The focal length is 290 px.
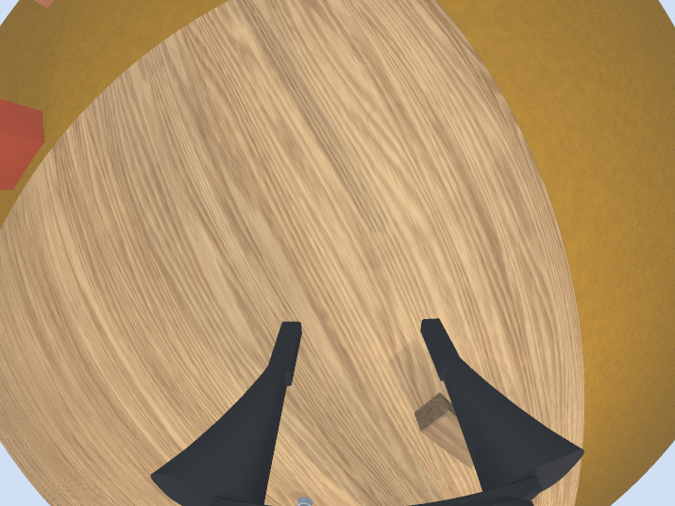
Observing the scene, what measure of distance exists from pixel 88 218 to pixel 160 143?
0.298 ft

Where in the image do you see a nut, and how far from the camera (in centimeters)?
[304, 502], 18.8 centimeters

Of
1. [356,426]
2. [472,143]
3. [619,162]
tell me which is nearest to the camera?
[472,143]

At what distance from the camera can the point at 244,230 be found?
168 millimetres

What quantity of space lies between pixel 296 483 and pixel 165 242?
8.78 inches

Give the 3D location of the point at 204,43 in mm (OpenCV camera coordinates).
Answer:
(-95, -149, 152)

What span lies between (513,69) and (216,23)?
4.563ft

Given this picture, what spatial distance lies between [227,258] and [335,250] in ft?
0.221

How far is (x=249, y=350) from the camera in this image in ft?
0.579

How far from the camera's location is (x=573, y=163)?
1.010 metres

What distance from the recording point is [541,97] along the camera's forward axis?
0.978 meters

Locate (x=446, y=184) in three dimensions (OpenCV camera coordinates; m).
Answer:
(0.066, -0.041, 0.162)

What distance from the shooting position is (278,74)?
156 mm

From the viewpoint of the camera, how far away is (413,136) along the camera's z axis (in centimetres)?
15.9

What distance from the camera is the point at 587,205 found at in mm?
1031

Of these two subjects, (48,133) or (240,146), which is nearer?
(240,146)

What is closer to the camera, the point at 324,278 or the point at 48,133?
the point at 324,278

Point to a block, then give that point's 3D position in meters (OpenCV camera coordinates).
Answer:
(444, 428), at (0.070, 0.115, 0.156)

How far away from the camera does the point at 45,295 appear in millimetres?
177
